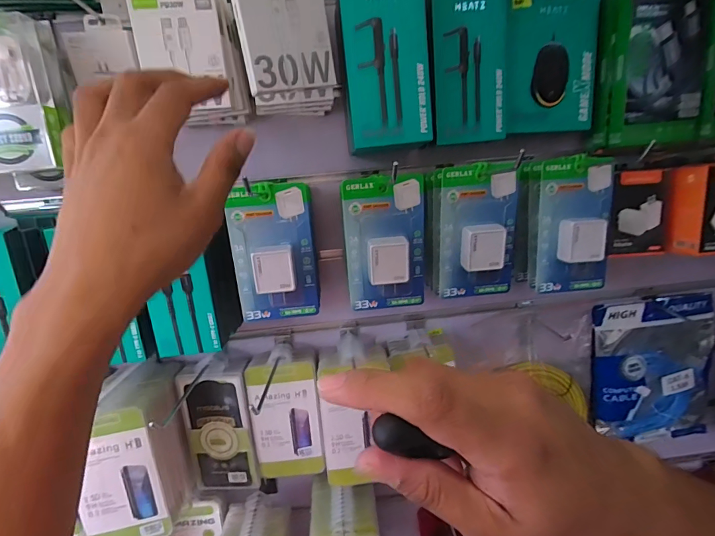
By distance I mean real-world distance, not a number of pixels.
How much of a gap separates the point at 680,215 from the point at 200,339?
56.4 cm

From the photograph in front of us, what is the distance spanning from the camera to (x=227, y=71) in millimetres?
393

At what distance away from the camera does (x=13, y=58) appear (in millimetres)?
372

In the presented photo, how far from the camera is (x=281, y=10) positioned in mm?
346

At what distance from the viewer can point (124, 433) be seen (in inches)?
17.06

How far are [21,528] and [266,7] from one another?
0.388m

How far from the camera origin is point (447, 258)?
1.436 ft

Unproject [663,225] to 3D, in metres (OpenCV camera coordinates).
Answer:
(0.365, -0.051, 0.470)

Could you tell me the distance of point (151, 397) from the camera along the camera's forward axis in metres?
0.464

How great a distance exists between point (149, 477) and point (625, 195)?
632 millimetres

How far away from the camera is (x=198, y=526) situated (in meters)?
0.563

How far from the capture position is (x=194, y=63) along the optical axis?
0.380 meters

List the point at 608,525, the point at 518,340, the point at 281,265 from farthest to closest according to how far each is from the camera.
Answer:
the point at 518,340
the point at 281,265
the point at 608,525

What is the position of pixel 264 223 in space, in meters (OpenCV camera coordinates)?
(-0.097, -0.046, 0.410)

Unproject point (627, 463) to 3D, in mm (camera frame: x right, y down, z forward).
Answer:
(138, 100, 201)

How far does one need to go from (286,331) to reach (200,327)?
5.93 inches

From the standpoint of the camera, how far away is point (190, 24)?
1.206 ft

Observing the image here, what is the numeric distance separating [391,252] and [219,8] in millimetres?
289

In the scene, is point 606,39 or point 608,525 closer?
point 608,525

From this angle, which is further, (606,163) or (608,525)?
(606,163)

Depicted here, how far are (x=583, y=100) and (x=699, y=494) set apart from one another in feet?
1.284

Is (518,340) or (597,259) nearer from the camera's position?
(597,259)

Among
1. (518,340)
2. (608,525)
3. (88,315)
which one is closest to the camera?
(608,525)
